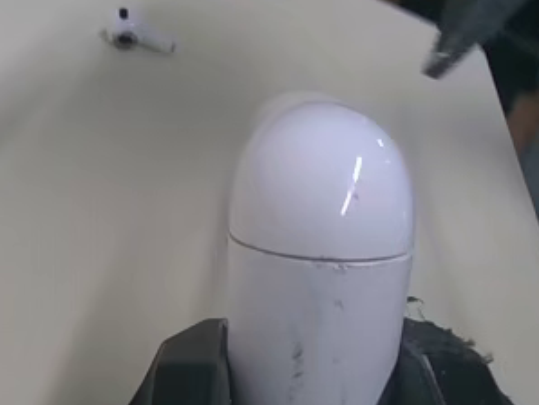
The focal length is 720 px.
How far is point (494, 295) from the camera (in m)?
0.26
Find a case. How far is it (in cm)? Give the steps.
Pixel: (319, 284)
Edge pixels: (224, 283), (407, 292)
Span in the image = √((407 - 224)² + (292 - 283)²) = 183 px
Actual span ≈ 2.0 cm
Distance = focal length · actual span / span in the image = 720 · 2.0 / 183 = 7.9 cm
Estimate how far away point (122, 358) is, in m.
0.17
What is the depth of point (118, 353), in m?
0.17
